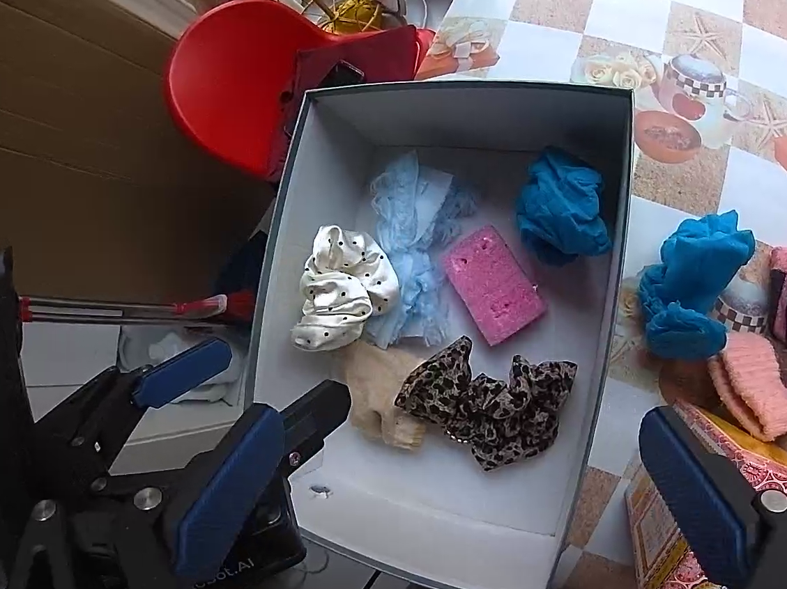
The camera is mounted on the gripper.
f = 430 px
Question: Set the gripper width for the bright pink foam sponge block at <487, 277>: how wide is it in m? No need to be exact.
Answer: ~0.04m

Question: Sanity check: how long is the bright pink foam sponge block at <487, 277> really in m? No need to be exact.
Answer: ~0.07m

